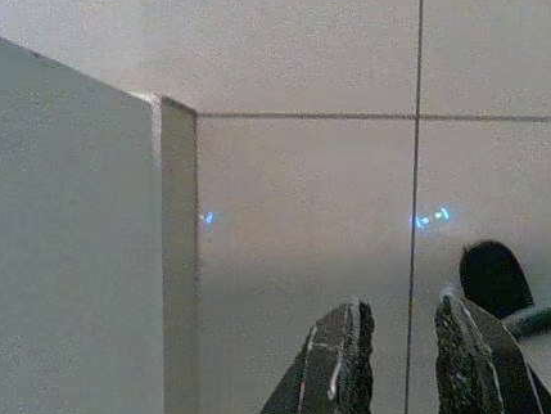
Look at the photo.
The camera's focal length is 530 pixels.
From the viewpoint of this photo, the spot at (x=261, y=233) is 655 millimetres away.
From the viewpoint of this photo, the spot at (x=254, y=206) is 656 millimetres away.
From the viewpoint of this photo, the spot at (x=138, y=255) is 537 millimetres away.
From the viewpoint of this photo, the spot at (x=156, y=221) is 577 millimetres away.
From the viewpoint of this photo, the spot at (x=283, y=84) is 644 millimetres away.
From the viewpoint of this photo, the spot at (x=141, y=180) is 549 millimetres away.
